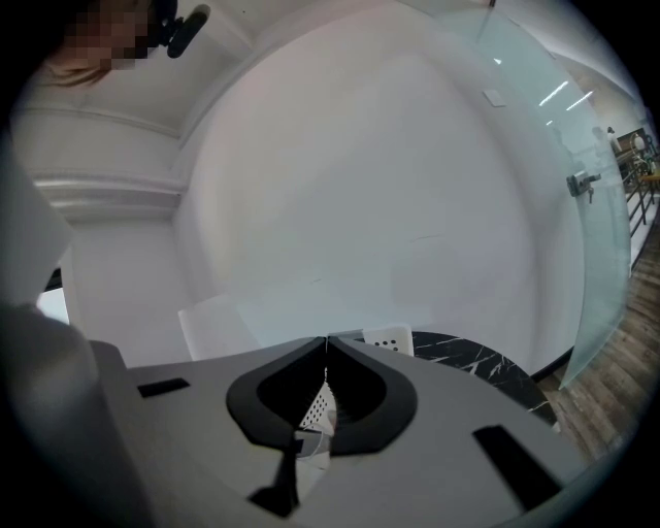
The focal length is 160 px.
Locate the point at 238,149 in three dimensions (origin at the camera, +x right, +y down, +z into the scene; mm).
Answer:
(-519, -640, 689)

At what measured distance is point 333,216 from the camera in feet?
1.902

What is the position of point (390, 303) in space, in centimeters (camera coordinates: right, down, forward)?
(22.7, 15.8, 55.7)

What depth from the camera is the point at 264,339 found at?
830 mm

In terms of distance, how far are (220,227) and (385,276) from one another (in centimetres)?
94.8

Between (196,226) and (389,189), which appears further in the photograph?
(196,226)

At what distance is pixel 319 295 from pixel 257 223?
458 millimetres

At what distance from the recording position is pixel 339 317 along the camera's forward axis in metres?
0.633

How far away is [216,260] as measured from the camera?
87.9cm

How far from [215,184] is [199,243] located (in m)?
0.452

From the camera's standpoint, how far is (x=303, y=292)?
2.212 ft

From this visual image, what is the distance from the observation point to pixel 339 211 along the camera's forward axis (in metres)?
0.569

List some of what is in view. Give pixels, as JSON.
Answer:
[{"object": "table", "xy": [474, 361]}]

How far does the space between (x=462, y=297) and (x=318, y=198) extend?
0.671 meters

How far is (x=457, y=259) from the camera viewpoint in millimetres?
458

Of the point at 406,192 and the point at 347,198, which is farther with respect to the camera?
the point at 347,198

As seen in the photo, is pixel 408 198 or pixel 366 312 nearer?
pixel 408 198

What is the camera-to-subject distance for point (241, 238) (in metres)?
0.760
